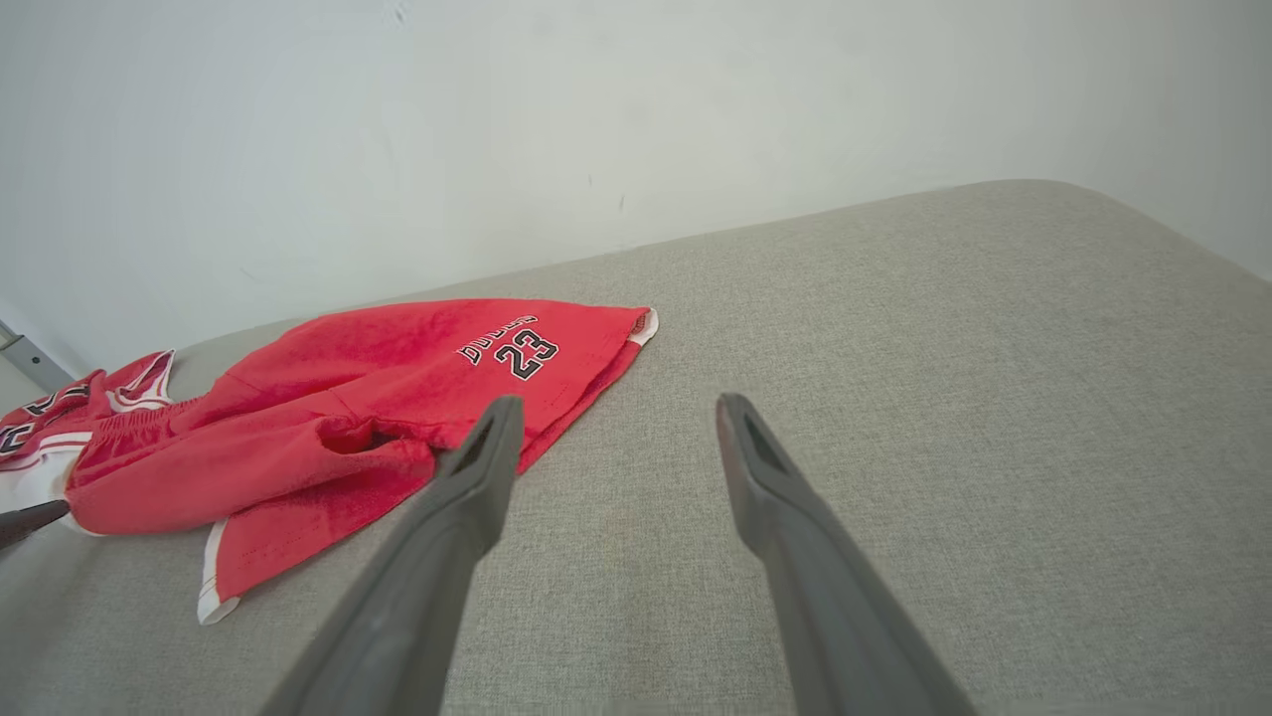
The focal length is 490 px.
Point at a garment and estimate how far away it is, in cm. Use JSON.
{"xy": [289, 455], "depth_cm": 24.3}
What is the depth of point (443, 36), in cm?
50.5
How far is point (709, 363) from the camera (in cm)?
28.9
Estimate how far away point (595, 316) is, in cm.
33.0
